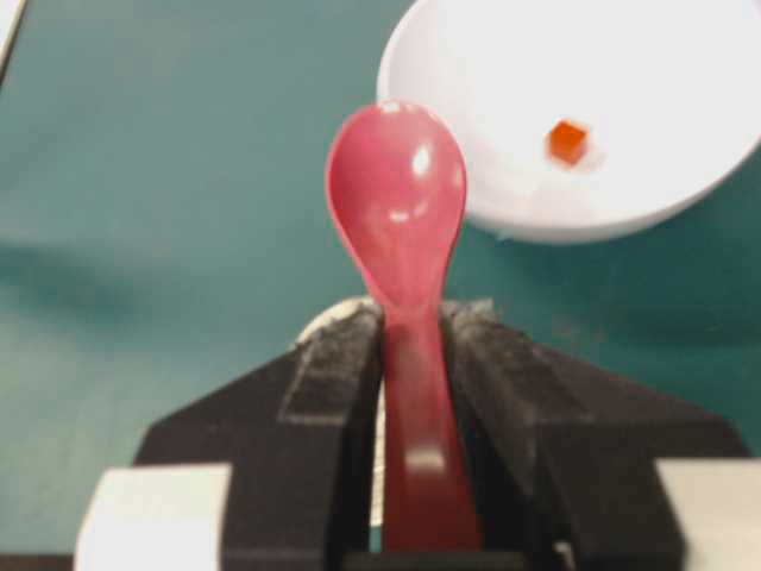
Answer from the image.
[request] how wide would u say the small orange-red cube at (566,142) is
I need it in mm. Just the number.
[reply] 18
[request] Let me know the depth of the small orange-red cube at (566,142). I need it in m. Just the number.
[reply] 0.332
